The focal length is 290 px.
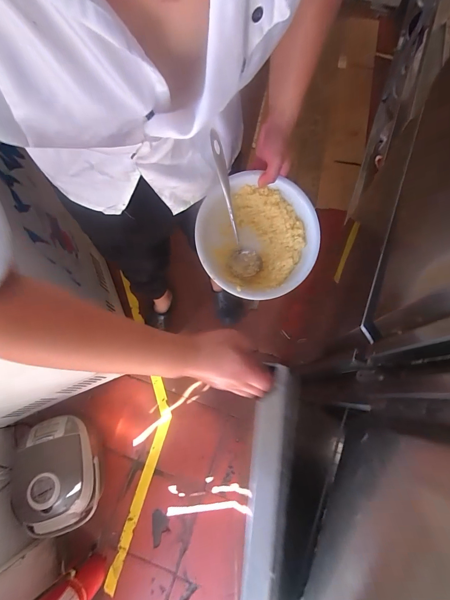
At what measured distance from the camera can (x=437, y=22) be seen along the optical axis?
74.3cm

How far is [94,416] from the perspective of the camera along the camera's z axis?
1261mm

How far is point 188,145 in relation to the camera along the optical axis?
534mm

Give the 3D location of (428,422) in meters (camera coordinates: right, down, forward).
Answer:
(0.180, 0.108, 0.243)

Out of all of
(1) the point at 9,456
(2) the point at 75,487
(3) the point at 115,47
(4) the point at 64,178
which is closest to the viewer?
(3) the point at 115,47

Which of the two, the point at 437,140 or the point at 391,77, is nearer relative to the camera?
the point at 437,140

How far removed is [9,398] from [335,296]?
1.22m

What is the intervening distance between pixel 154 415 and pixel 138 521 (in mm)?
396

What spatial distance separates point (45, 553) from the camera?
1039mm

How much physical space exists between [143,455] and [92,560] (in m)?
0.37

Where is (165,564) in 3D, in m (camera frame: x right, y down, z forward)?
(-0.224, 1.013, 1.084)

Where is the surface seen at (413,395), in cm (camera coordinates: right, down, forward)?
(18.9, 9.5, 27.7)

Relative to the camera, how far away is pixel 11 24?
0.19 m

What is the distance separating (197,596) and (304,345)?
1.05 m

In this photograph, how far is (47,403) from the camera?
1.15 m

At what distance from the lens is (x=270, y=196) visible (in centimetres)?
58.6

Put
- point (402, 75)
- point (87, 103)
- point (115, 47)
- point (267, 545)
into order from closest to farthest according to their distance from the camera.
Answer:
point (115, 47) < point (87, 103) < point (267, 545) < point (402, 75)

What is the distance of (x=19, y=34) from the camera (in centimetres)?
19.2

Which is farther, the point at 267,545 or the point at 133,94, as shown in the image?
the point at 267,545

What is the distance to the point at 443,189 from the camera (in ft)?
1.46

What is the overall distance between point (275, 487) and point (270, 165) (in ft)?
1.74

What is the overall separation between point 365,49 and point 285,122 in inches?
77.50

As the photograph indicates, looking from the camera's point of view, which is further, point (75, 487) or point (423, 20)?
point (423, 20)
